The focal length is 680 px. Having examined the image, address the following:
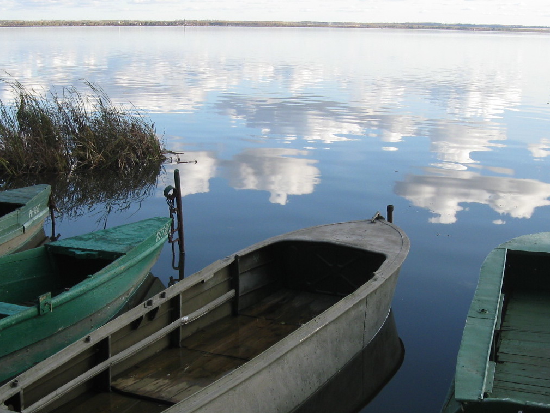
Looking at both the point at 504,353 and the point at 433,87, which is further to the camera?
the point at 433,87

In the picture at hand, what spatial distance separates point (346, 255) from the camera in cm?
869

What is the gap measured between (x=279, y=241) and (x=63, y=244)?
284cm

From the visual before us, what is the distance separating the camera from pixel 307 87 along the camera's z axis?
1455 inches

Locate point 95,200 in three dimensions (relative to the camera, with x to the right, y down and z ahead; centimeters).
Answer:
(-404, -14, 1544)

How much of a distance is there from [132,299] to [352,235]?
331 centimetres

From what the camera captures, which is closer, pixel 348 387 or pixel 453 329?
pixel 348 387

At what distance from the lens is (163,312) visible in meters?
7.12

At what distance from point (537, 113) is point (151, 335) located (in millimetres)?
24886

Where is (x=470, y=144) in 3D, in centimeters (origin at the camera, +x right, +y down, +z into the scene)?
(607, -191, 2107)

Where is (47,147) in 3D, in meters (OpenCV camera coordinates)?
(-5.59, -1.46, 16.84)

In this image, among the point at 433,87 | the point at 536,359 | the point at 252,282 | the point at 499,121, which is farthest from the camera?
the point at 433,87

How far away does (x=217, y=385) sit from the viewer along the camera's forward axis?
5404 mm

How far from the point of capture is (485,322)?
6.27 meters

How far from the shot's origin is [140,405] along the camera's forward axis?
6170 millimetres

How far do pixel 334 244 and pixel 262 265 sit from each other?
95 cm

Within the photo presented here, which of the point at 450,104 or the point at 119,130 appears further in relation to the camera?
the point at 450,104

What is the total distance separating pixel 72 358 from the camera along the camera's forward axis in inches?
232

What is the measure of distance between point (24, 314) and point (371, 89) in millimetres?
31360

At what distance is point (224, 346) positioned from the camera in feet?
24.4

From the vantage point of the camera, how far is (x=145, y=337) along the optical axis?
22.6ft

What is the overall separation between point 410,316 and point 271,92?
87.3ft

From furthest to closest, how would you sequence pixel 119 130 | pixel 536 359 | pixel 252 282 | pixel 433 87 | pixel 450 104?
pixel 433 87 > pixel 450 104 > pixel 119 130 > pixel 252 282 > pixel 536 359
